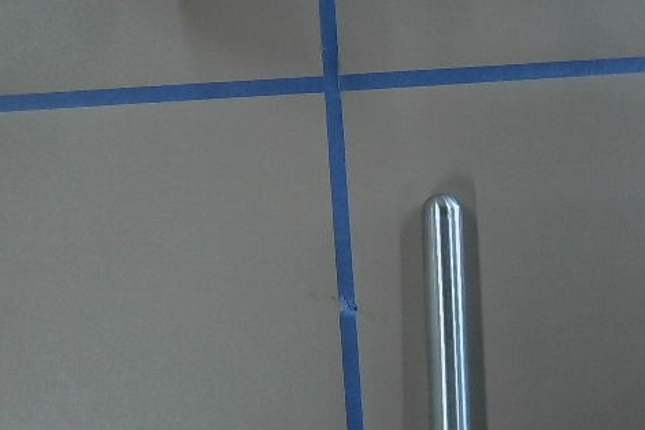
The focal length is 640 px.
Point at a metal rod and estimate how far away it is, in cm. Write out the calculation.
Position in the image: (441, 212)
Edges: (429, 346), (466, 345)
Size in the image = sqrt((466 - 429)^2 + (346 - 345)^2) = 37 px
True size ≈ 2.2 cm
Depth = focal length * true size / size in the image = 640 * 2.2 / 37 = 38.1 cm
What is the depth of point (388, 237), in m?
0.387
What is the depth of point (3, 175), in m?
0.378
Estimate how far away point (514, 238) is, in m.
0.390
